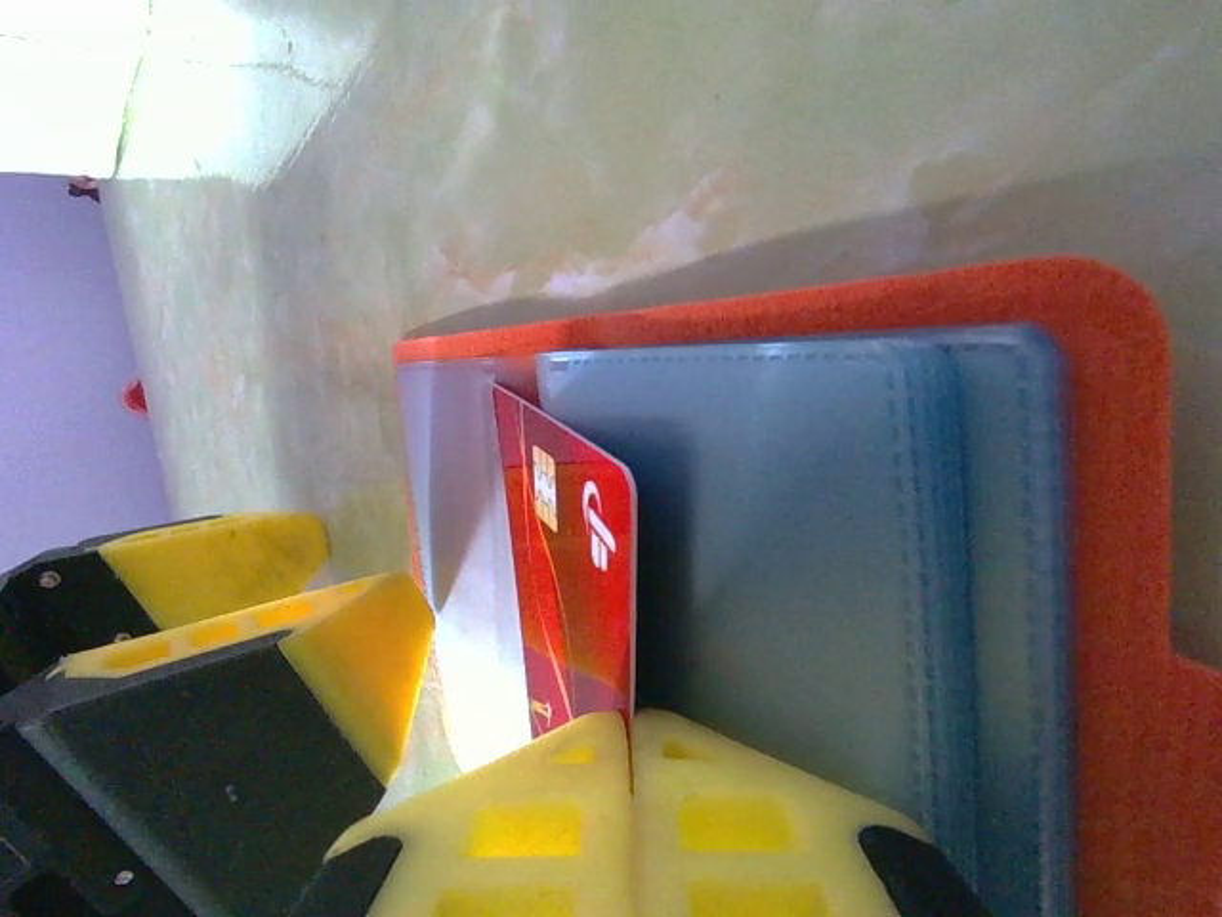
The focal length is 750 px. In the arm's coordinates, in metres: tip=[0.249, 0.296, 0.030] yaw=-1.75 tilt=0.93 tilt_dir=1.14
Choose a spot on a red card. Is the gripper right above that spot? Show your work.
Red card: pixel (573, 574)
Where the gripper would land: (688, 722)
Offset right in the image ≈ -0.022 m
Offset up in the image ≈ 0.014 m
Image right, in the arm's axes = (cos(yaw), sin(yaw)) = (cos(-1.75), sin(-1.75)) = (-0.178, -0.984)
Image up, in the arm's axes = (-sin(yaw), cos(yaw)) = (0.984, -0.178)
Move = offset right × image right + offset up × image up = -0.022 × (-0.178, -0.984) + 0.014 × (0.984, -0.178) = (0.018, 0.019) m
Target = tip + move = (0.249, 0.296) + (0.018, 0.019) = (0.267, 0.315) m
Length of the move = √(0.018² + 0.019²) = 0.026 m
Lined up (within 0.02 m)? 0.026 ≥ 0.02, so no
